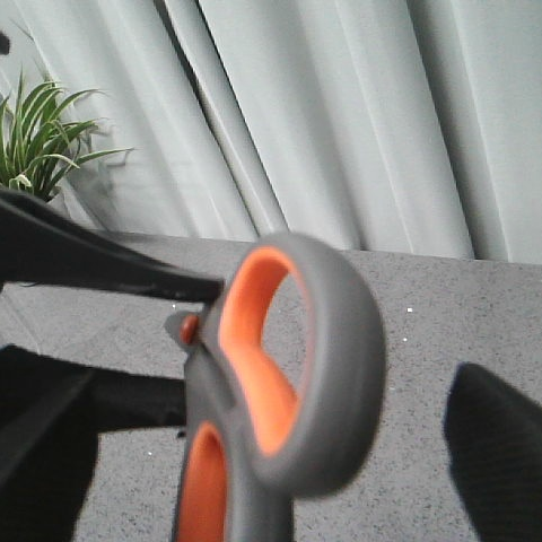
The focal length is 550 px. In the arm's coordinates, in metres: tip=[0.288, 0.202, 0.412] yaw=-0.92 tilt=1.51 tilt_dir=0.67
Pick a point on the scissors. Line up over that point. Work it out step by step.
Scissors: at (268, 443)
Where the gripper would land: (277, 409)
Error right in the picture ≈ 0.006 m
Error up in the picture ≈ -0.032 m
Picture right, in the arm's axes = (cos(yaw), sin(yaw)) = (cos(-0.92), sin(-0.92)) = (0.606, -0.796)
Picture up, in the arm's axes = (-sin(yaw), cos(yaw)) = (0.796, 0.606)
Move = error right × picture right + error up × picture up = 0.006 × (0.606, -0.796) + (-0.032) × (0.796, 0.606) = (-0.022, -0.024) m
Target = tip + move = (0.288, 0.202) + (-0.022, -0.024) = (0.266, 0.178) m
Length of the move = √((-0.022)² + (-0.024)²) = 0.033 m
Lined up to begin with (within 0.02 m)? 0.033 ≥ 0.02, so no
